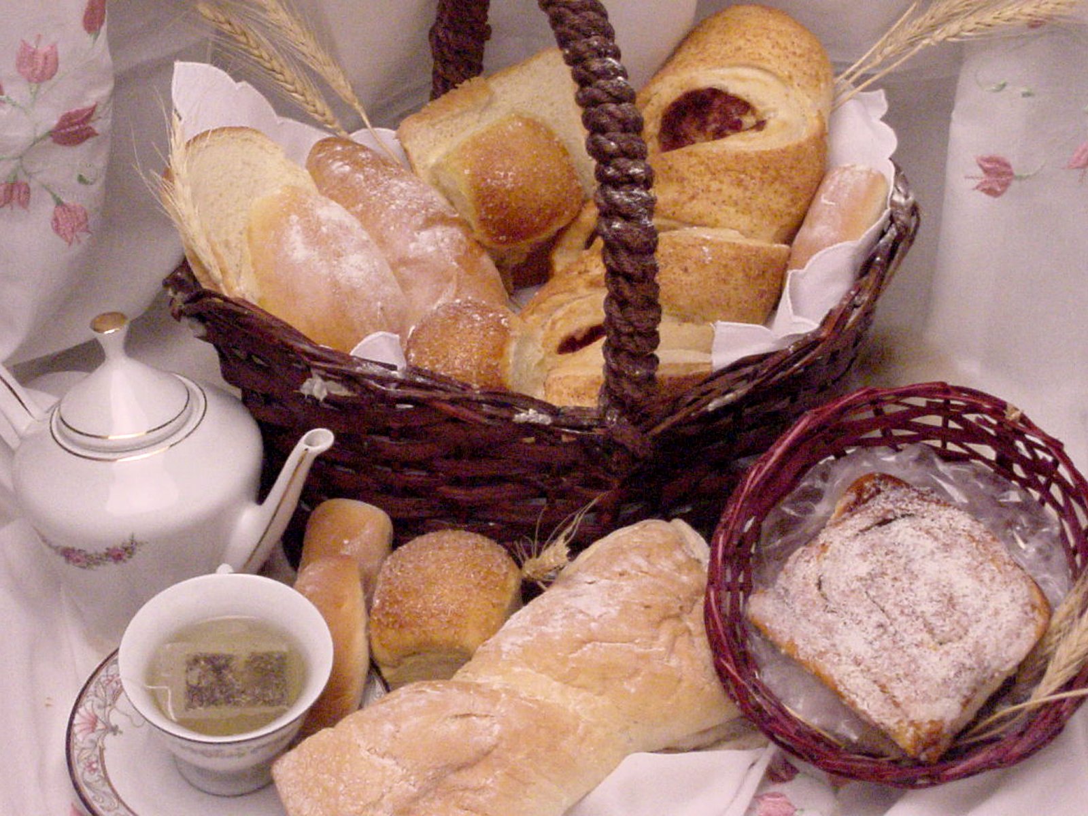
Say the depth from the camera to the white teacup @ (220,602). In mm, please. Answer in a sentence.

From where the picture was taken, the white teacup @ (220,602) is about 733 mm away.

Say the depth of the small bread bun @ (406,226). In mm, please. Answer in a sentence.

From where the picture was taken, the small bread bun @ (406,226) is about 850 mm away.

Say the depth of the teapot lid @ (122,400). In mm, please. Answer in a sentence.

From where the picture was taken, the teapot lid @ (122,400) is about 738 mm away.

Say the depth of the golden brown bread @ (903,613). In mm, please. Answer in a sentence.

From where the picture was taken, the golden brown bread @ (903,613) is about 702 mm away.

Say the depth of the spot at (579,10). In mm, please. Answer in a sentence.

From where the picture was taken, the spot at (579,10) is about 709 mm away.

